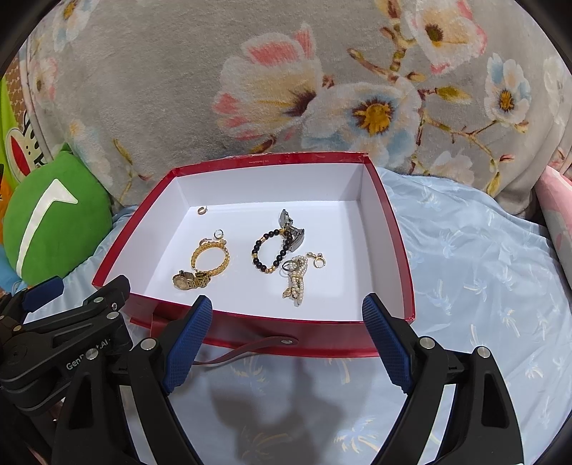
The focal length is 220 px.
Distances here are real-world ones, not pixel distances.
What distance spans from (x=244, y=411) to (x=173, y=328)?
0.506 feet

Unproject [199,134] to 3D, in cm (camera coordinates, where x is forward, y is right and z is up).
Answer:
(33.8, -15.6, 18.8)

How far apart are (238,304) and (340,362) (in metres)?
0.134

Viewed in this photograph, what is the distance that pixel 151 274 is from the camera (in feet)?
0.950

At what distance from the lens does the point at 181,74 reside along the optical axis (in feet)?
0.798

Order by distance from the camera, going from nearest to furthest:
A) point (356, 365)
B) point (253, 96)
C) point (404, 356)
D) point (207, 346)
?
point (404, 356), point (356, 365), point (207, 346), point (253, 96)

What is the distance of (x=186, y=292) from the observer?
0.886 feet

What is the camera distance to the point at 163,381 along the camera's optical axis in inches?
2.06

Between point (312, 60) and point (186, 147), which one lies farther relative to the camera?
point (186, 147)

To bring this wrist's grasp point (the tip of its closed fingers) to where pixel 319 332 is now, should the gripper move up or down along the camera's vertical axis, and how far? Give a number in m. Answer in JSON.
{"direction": "down", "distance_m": 0.031}

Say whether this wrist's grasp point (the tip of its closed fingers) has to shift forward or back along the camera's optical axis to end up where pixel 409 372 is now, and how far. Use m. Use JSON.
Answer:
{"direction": "back", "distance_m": 0.073}

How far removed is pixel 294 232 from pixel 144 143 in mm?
331

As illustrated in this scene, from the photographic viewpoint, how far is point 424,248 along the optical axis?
0.289 meters

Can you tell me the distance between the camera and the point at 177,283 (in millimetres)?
267

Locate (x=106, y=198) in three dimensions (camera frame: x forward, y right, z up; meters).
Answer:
(0.394, -0.434, 0.100)

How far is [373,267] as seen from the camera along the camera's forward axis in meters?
0.261

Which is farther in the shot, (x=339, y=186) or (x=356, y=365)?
(x=339, y=186)

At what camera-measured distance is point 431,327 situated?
206 mm

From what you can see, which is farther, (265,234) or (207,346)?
(265,234)

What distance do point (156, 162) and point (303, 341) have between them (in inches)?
16.11

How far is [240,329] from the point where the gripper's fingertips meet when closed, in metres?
0.067

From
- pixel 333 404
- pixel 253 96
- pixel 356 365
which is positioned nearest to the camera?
pixel 333 404

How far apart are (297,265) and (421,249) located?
7.48 inches

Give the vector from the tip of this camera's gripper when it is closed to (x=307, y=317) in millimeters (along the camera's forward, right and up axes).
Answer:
(104, 21, -49)

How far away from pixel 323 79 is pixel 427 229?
0.279 meters

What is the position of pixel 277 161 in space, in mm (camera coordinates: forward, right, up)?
(317, -15, 119)

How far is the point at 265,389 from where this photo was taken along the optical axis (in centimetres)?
18.0
